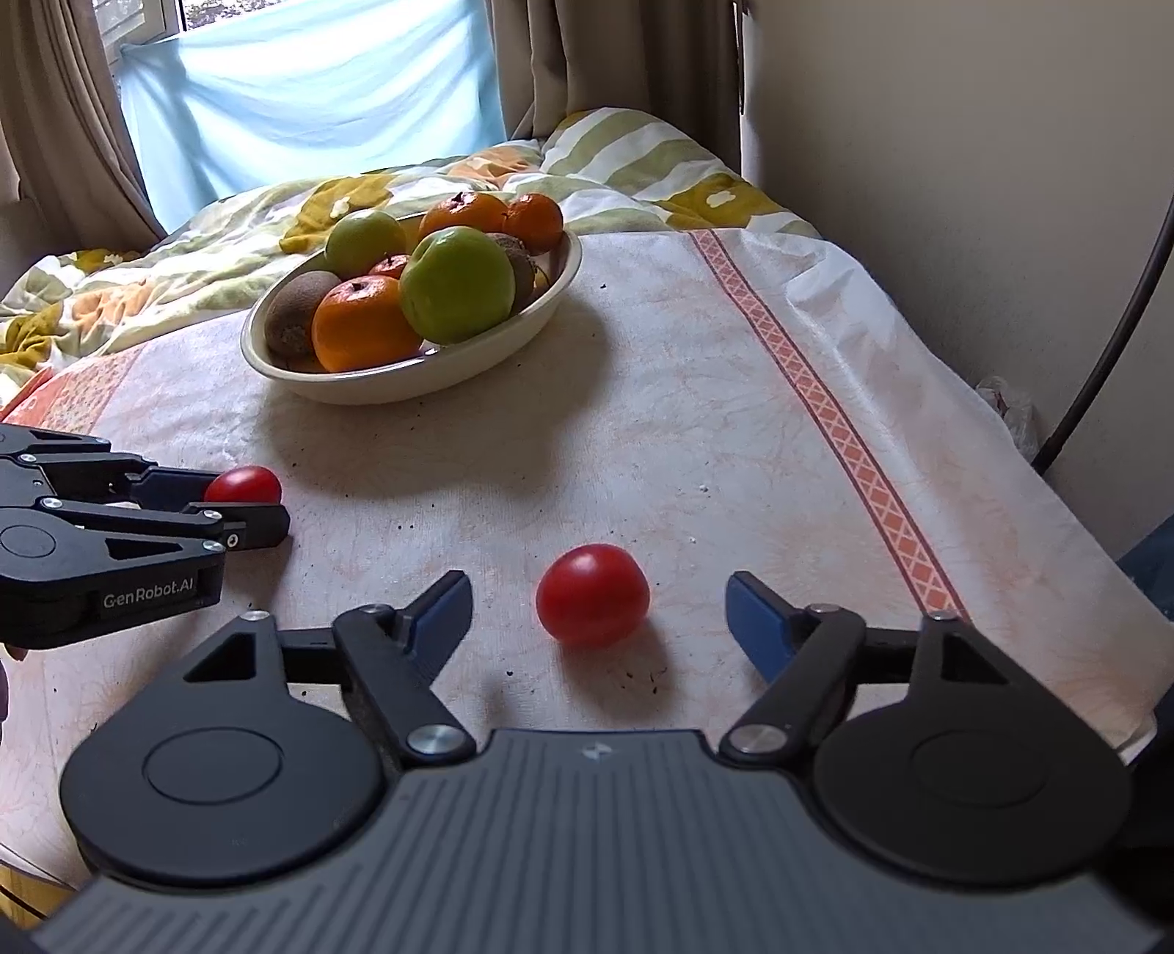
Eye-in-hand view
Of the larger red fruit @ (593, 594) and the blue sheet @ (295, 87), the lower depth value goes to the larger red fruit.
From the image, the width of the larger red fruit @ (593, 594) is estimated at 3 centimetres.
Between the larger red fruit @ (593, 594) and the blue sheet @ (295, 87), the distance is 164 centimetres.
